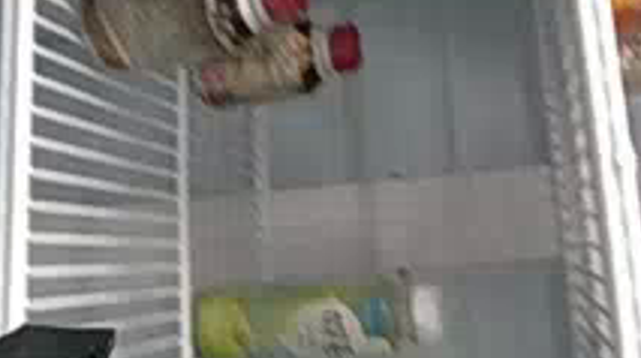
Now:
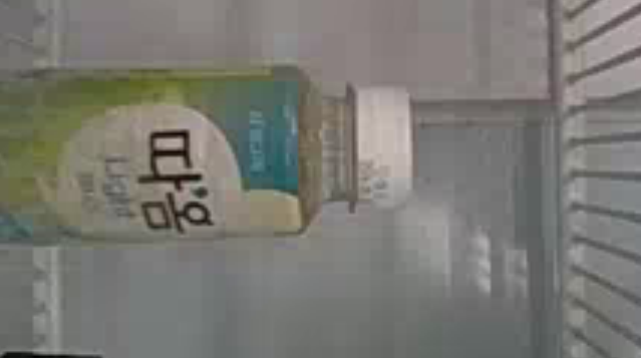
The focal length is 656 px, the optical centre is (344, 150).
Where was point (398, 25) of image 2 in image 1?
[463, 218]
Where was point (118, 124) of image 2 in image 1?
[311, 310]
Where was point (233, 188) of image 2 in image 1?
[359, 336]
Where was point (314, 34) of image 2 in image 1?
[413, 226]
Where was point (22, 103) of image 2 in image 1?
[272, 302]
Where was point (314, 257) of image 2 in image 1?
out of view
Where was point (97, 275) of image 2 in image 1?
out of view
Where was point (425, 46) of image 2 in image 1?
[481, 230]
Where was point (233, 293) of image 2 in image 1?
out of view
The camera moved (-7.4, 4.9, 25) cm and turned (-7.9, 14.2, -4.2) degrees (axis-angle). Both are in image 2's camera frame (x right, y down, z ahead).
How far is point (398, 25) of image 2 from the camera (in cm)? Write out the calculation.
Same point in image 1: (463, 218)
Lens distortion: small
With the camera's turn undone = (463, 218) rotated by (7.9, -14.2, 4.2) degrees = (297, 129)
Shift in y = 129 - 25 = 104 px
Pixels from centre = 129 - 150 = -21 px
Depth = (focal length * move down - pixels from centre * move ahead) / shift = (656 * 4.9 - (-21) * 25) / 104 = (3214.4 - (-525)) / 104 = 3739.4 / 104 = 36.0 cm
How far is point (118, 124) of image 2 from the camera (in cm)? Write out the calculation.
Same point in image 1: (311, 310)
Lens distortion: small
With the camera's turn undone = (311, 310) rotated by (7.9, -14.2, 4.2) degrees = (136, 213)
Shift in y = 213 - 124 = 89 px
Pixels from centre = 213 - 150 = 63 px
Depth = (focal length * move down - pixels from centre * move ahead) / shift = (656 * 4.9 - 63 * 25) / 89 = (3214.4 - 1575) / 89 = 1639.4 / 89 = 18.4 cm
